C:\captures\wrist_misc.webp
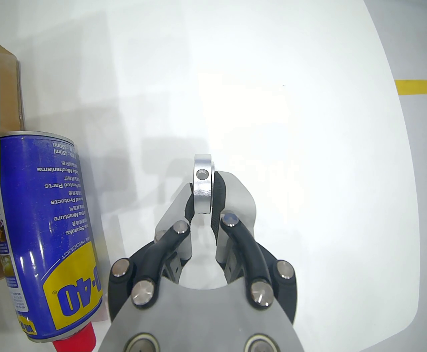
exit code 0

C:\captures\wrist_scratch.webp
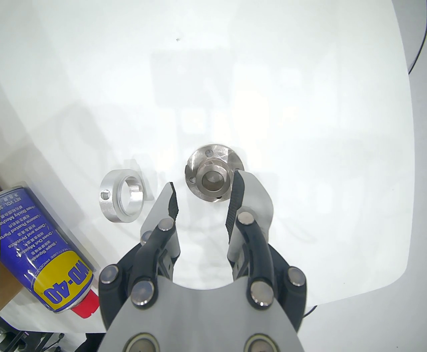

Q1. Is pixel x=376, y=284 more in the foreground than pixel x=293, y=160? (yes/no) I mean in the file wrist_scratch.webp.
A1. no

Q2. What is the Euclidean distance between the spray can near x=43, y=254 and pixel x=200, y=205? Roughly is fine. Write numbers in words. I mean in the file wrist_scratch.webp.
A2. seven inches

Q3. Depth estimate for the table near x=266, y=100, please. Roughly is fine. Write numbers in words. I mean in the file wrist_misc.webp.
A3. seven inches

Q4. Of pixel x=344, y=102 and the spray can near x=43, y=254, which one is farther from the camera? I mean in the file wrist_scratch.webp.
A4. the spray can near x=43, y=254

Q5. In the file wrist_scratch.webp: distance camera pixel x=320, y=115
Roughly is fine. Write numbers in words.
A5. five inches

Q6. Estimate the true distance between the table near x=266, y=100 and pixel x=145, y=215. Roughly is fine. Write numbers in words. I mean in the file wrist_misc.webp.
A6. seven inches

